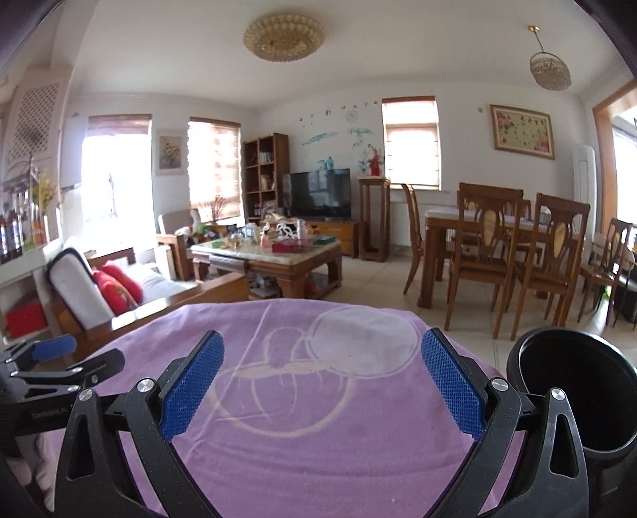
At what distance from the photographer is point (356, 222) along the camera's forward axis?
3.27m

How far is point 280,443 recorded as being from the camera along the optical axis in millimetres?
168

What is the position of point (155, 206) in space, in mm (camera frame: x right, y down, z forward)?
(-2319, -854, 2844)

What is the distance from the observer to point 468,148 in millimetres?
2583

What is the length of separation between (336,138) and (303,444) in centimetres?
399.5

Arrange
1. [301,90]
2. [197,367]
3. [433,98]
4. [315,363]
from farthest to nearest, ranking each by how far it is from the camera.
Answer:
[301,90]
[433,98]
[315,363]
[197,367]

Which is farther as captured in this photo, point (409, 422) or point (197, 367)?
point (409, 422)

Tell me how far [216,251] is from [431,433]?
224.8cm

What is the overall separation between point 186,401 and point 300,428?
0.15 m

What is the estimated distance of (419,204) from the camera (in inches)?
125.77

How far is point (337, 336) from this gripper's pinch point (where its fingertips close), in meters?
0.20

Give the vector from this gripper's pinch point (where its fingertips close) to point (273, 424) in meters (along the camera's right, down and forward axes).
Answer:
(-0.043, 0.106, 0.061)

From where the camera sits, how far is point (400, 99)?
9.285 ft

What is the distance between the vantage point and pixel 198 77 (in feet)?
7.99

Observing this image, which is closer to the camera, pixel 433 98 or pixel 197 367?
pixel 197 367

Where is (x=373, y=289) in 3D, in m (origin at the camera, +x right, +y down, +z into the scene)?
(0.510, 0.211, 2.313)

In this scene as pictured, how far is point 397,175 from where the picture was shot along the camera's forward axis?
128.80 inches

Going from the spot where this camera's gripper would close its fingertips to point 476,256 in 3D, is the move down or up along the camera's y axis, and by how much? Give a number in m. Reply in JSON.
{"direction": "up", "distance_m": 0.110}

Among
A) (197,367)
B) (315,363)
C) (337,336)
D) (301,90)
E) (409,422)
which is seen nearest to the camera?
(197,367)

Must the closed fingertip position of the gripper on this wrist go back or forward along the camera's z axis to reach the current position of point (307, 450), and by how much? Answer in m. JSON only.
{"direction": "forward", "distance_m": 0.033}

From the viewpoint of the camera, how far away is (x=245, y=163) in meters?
4.10

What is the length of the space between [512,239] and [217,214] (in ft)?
12.50

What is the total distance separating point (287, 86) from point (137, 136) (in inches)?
96.89

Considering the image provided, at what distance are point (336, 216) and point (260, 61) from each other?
101.04 inches

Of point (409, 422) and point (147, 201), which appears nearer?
point (409, 422)

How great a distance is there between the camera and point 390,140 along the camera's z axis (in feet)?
10.41

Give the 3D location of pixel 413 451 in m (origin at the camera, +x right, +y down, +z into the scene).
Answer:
(0.076, 0.149, 0.149)
